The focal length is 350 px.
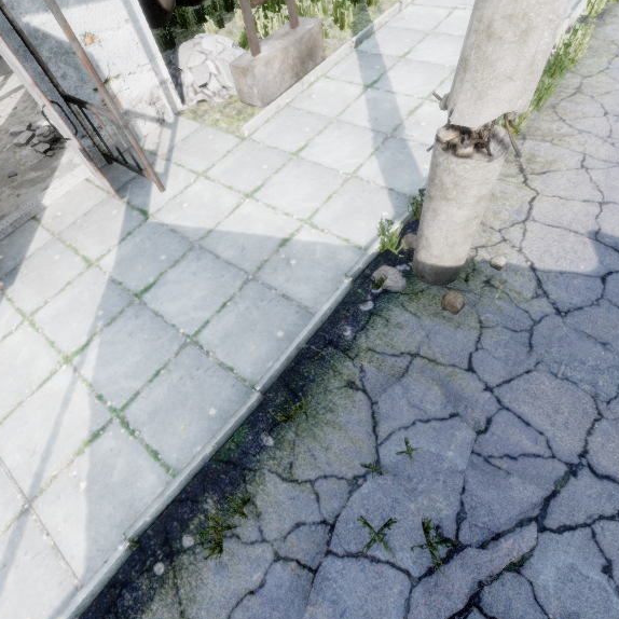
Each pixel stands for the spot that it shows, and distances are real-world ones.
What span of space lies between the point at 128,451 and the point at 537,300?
4.11m

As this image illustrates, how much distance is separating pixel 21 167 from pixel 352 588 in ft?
25.2

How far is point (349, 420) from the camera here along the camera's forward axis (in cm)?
299

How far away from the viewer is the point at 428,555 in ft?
7.87

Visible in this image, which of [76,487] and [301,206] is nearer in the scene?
[76,487]

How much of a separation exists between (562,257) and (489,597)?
312cm

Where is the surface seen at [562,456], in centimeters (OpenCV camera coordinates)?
(193, 113, 263)

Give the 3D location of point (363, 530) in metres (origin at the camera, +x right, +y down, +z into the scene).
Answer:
(0.40, 1.63, 2.49)

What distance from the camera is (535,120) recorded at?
484cm

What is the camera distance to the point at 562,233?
3.76 meters

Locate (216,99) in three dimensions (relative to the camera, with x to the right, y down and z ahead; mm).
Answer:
(-1699, -3787, 6383)

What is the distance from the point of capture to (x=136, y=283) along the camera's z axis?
166 inches

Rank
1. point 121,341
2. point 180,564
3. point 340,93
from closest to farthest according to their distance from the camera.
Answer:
1. point 180,564
2. point 121,341
3. point 340,93

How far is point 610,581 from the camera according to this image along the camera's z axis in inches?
87.1

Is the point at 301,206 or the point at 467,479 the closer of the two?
the point at 467,479

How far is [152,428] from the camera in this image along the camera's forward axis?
318 cm

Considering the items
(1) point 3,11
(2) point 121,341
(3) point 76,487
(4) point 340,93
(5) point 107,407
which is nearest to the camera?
(3) point 76,487

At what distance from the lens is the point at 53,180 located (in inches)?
218

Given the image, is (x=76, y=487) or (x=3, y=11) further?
(x=3, y=11)

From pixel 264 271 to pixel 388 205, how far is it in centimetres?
174

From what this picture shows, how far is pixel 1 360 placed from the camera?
12.6ft

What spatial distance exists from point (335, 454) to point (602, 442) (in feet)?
6.68

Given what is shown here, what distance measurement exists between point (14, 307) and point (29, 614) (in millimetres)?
3340
